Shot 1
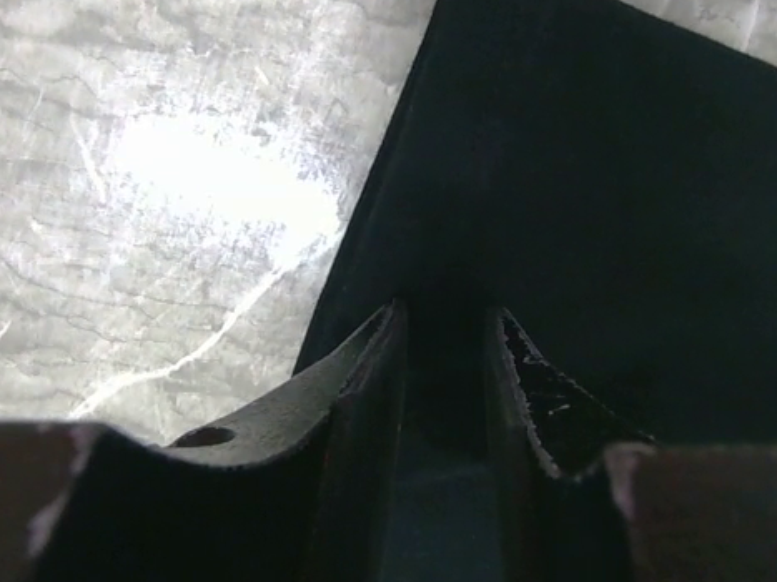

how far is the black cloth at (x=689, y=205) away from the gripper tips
6.2 centimetres, roughly.

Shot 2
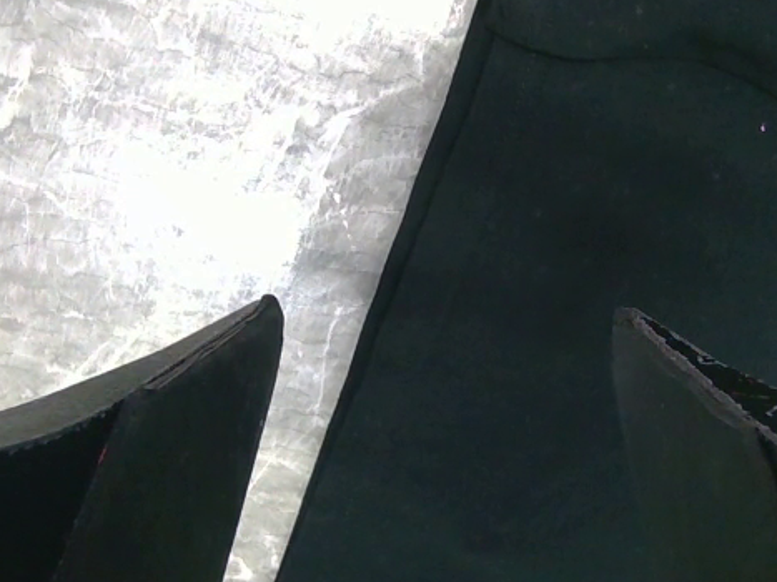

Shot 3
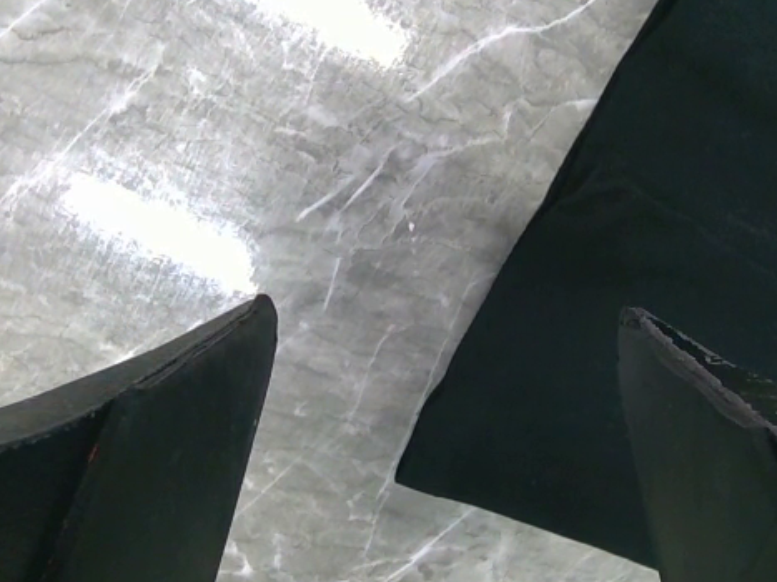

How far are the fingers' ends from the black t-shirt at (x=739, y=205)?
I'd put it at 15.4 centimetres.

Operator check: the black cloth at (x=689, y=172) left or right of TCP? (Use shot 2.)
Hmm, right.

